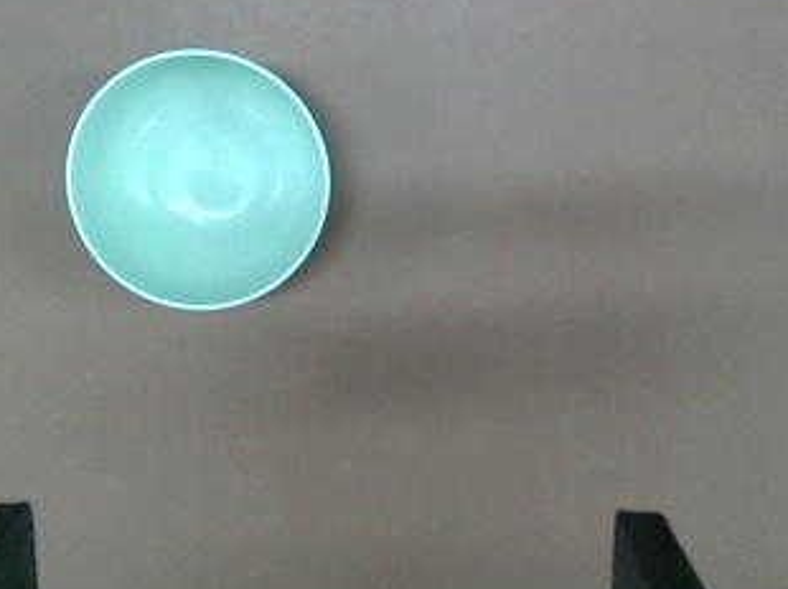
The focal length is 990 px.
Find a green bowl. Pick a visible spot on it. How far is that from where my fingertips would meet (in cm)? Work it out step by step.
Where the fingertips would meet: pixel (333, 531), depth ≈ 16.4 cm
Green bowl: pixel (197, 171), depth ≈ 55.0 cm
Ahead = object depth - fingertip depth = 55.0 - 16.4 = 38.6 cm
Right of the fingertips ≈ -10.1 cm
Down from the fingertips ≈ -6.1 cm
Total distance = √(ahead² + right² + down²) = √(38.6² + (-10.1)² + (-6.1)²) = 40.4 cm
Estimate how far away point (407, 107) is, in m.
0.550
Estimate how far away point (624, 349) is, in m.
0.564
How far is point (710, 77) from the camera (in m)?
0.544
